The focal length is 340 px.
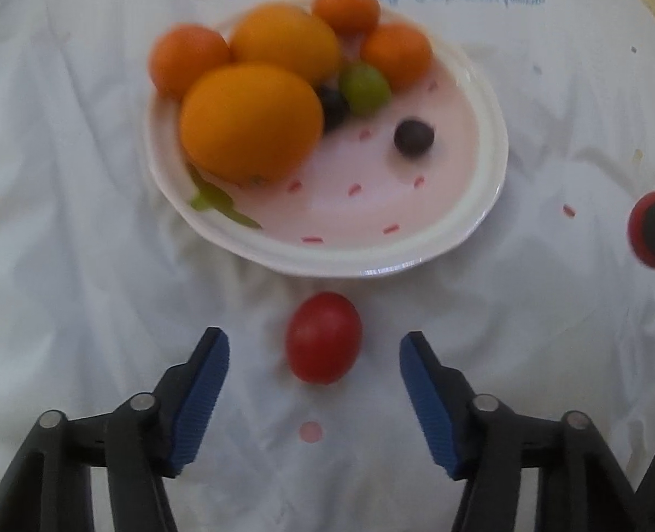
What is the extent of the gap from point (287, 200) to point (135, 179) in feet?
0.26

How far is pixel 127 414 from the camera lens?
2.59 inches

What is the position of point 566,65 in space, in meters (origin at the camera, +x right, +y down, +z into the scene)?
(0.227, -0.181, 0.213)

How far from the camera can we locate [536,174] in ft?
0.61

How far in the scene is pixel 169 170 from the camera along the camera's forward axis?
141mm

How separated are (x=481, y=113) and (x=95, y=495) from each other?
29.1 centimetres

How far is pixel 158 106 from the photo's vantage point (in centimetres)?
14.7

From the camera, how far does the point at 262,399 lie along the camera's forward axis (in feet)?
0.46

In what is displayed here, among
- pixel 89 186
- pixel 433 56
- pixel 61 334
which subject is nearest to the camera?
pixel 61 334

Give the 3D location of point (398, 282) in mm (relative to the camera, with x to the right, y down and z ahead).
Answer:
(34, 8, 159)

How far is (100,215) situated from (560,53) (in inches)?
15.26

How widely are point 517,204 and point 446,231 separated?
61mm

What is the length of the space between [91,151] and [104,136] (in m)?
0.01

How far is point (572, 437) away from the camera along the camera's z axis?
0.06 meters

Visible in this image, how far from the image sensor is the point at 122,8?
0.551 ft

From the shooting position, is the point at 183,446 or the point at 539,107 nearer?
the point at 183,446

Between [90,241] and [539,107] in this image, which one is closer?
[90,241]

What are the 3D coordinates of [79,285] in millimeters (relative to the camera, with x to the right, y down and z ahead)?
(-119, 11, 130)

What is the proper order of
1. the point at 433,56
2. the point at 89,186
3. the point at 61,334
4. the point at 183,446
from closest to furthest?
the point at 183,446 → the point at 61,334 → the point at 89,186 → the point at 433,56

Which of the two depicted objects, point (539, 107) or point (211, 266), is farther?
point (539, 107)

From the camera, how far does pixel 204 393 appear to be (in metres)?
0.09

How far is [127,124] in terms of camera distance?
0.15 metres

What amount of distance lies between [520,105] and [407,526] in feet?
0.88
